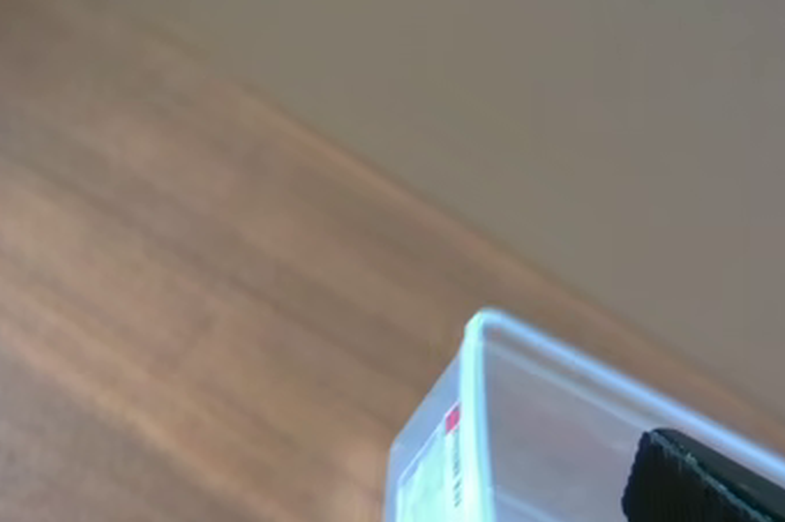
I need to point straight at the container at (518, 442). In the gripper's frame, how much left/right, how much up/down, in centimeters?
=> Right 12.7 centimeters / down 22.1 centimeters.
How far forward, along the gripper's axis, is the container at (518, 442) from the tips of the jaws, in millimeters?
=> 233 millimeters.
